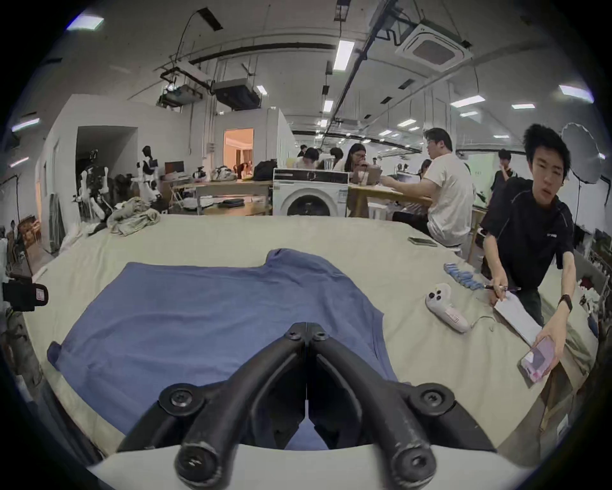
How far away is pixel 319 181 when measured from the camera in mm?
1318

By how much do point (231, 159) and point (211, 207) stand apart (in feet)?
16.750

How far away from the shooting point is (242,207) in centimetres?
194.8

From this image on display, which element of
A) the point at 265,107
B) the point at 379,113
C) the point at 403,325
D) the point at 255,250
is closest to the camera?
the point at 403,325

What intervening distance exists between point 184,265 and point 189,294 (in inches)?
5.97

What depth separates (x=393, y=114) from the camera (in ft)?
20.340

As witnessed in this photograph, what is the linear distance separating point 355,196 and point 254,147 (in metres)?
5.512

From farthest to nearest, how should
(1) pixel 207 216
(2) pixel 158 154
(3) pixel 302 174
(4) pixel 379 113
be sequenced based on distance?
(4) pixel 379 113 → (2) pixel 158 154 → (3) pixel 302 174 → (1) pixel 207 216

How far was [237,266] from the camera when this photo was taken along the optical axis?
465 mm

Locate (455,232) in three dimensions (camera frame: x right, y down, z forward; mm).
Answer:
(993, -84, 941)

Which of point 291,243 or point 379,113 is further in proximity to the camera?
point 379,113

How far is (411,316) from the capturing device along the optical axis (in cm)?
31.4

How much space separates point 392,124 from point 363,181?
804.8 cm

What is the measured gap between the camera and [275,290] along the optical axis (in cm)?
37.7

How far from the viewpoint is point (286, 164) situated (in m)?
6.865

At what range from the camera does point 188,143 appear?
464.0 centimetres

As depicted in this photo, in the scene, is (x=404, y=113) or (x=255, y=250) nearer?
(x=255, y=250)

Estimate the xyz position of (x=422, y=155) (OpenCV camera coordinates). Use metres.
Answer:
(4.218, -3.250, 5.140)

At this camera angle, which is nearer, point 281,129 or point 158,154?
point 158,154

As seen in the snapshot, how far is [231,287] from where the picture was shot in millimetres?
375

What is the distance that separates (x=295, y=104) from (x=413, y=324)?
8971 mm

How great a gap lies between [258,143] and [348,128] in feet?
14.617

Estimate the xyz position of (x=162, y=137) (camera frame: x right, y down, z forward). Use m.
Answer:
(-4.162, -3.116, 3.551)
